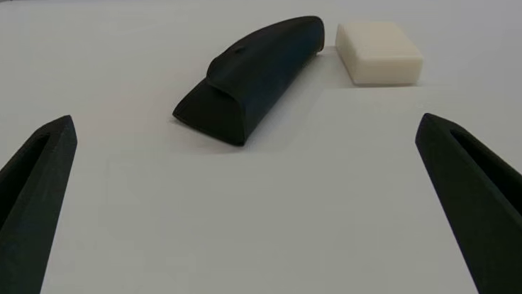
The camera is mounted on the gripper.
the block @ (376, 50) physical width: 7.3 centimetres
